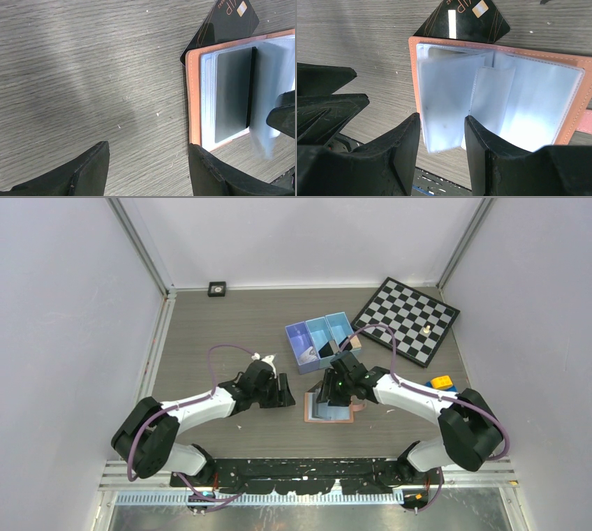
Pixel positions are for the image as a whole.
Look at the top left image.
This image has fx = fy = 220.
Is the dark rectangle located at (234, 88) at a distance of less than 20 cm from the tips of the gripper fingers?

Yes.

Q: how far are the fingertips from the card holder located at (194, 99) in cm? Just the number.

6.9

